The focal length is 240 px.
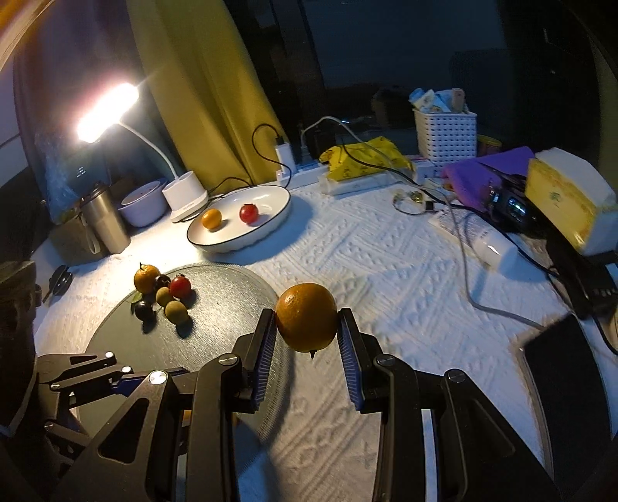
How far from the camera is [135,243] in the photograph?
0.449m

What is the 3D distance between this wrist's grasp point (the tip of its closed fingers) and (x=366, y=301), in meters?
0.095

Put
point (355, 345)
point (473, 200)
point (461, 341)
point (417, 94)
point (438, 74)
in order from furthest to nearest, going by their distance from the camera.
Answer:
1. point (438, 74)
2. point (417, 94)
3. point (473, 200)
4. point (461, 341)
5. point (355, 345)

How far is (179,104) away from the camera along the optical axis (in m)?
0.379

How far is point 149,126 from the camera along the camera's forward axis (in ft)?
1.308

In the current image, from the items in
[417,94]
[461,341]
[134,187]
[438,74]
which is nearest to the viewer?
[461,341]

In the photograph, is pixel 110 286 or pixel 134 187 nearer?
pixel 110 286

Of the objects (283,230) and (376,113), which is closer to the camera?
(283,230)

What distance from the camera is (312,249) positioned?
0.945 feet

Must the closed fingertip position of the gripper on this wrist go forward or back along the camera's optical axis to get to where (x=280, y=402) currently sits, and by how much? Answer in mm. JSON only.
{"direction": "forward", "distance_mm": 22}

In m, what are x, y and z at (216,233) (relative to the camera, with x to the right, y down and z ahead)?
(-0.147, -0.032, 0.372)

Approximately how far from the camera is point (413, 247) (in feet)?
0.802

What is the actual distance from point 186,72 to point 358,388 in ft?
1.767

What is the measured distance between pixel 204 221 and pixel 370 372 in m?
0.367

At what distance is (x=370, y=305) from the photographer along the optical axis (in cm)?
20.3

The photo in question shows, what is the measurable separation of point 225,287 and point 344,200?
0.724ft

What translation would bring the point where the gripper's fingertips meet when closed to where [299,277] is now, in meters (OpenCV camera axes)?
(-0.008, -0.010, 0.127)

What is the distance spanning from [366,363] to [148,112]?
613 mm

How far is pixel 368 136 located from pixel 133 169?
65.4cm

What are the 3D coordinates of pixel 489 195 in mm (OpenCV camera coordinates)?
(222, -69, 220)

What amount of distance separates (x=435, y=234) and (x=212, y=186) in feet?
1.645

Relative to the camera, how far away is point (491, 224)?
19.9 centimetres

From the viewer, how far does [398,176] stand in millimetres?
363

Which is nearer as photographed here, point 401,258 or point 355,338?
point 355,338

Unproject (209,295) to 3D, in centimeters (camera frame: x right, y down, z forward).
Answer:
(-11.5, 5.0, 26.2)

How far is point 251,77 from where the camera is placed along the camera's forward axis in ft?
1.123

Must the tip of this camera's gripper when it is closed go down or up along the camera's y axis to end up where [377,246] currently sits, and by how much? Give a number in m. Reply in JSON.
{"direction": "up", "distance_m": 0.043}
